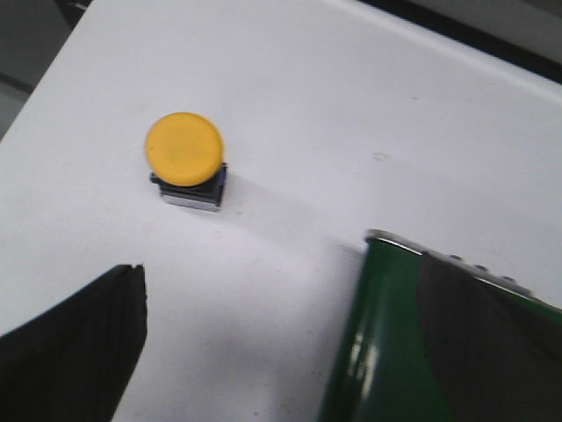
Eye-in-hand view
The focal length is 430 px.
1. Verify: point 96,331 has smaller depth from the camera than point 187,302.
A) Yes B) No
A) Yes
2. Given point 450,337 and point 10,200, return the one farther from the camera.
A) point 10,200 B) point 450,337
A) point 10,200
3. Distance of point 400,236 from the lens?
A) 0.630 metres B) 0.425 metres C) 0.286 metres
C) 0.286 metres
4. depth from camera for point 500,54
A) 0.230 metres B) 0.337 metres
B) 0.337 metres
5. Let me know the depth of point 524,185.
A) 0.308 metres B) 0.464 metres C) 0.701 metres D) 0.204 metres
A) 0.308 metres
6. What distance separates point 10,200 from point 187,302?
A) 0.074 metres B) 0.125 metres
B) 0.125 metres
